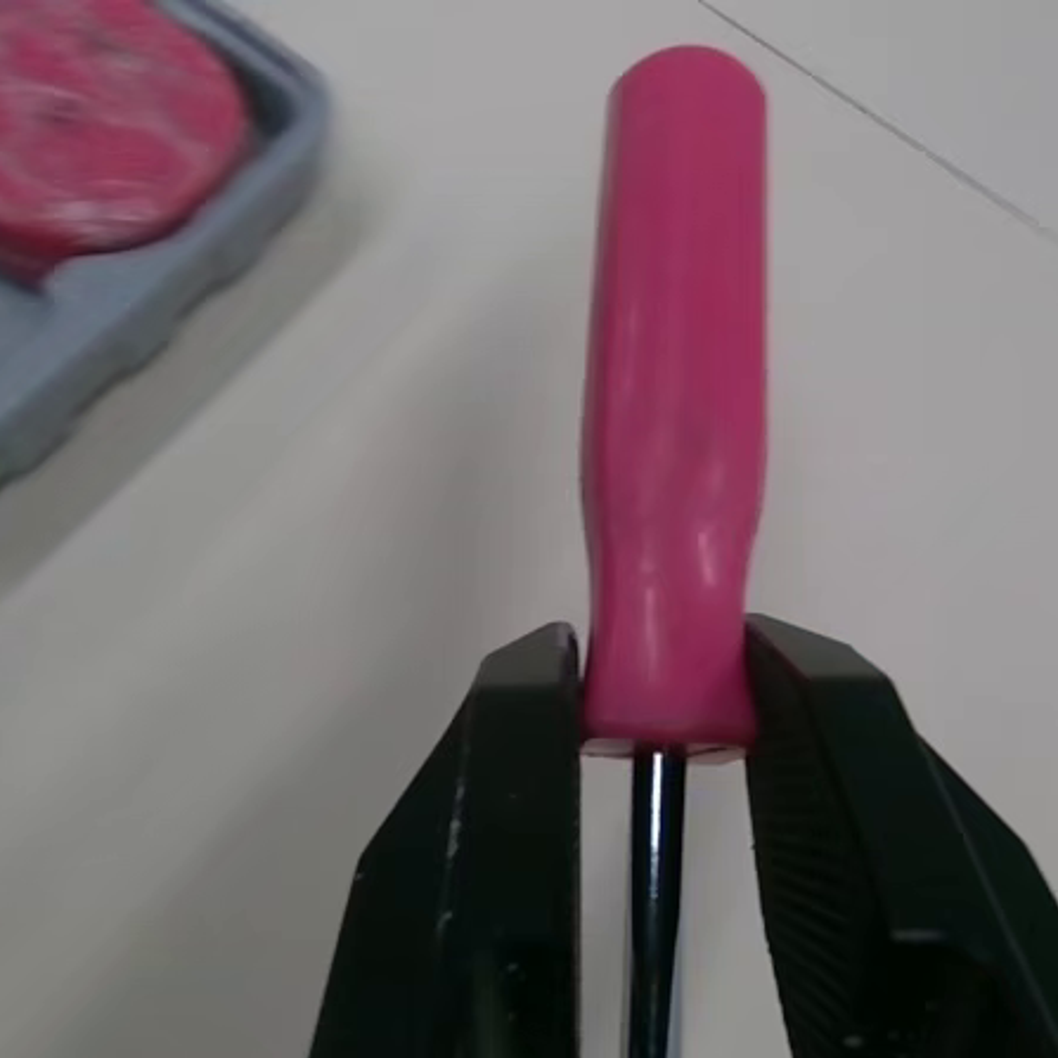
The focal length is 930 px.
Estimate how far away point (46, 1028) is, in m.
0.133
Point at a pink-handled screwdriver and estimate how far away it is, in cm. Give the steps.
Position in the image: (675, 379)
Edge pixels: (592, 591), (744, 591)
Span in the image = 744 − 592 = 152 px
True span ≈ 1.6 cm
Distance = focal length × true span / span in the image = 930 × 1.6 / 152 = 9.8 cm
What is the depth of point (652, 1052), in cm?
8.4
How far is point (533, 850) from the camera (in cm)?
6.3
